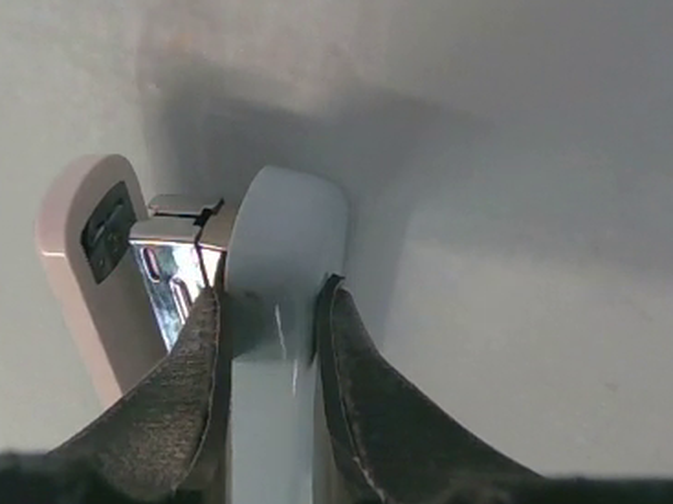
Depth difference? the spot at pixel (54, 132) vs. the pale stapler located at (288, 231).
A. 4.5 centimetres
B. 7.6 centimetres
C. 13.1 centimetres

A

Depth difference? the spot at pixel (189, 147) vs. the spot at pixel (292, 294).
A. 5.4 centimetres
B. 3.1 centimetres

B

Range to the spot at pixel (345, 30)?
A. 13.9 centimetres
B. 24.4 centimetres
C. 7.9 centimetres

A

Estimate how far from the lens the spot at pixel (305, 147) is.
A. 3.2 centimetres
B. 7.1 centimetres
C. 15.6 centimetres

C

what's the real distance the pale stapler located at (288, 231) to the spot at pixel (54, 132)
A. 14.9 centimetres
B. 7.7 centimetres

B

Depth of the spot at pixel (481, 176) from the viewer?
A. 22.9 centimetres
B. 14.5 centimetres
C. 9.2 centimetres
D. 36.1 centimetres

B

Camera distance of the spot at pixel (556, 273)?
A. 15.1 centimetres
B. 30.6 centimetres

A

Give the 3D distance separating the spot at pixel (345, 30) and the spot at pixel (305, 147).
A. 5.5 centimetres
B. 1.3 centimetres
C. 0.6 centimetres
D. 2.6 centimetres

D

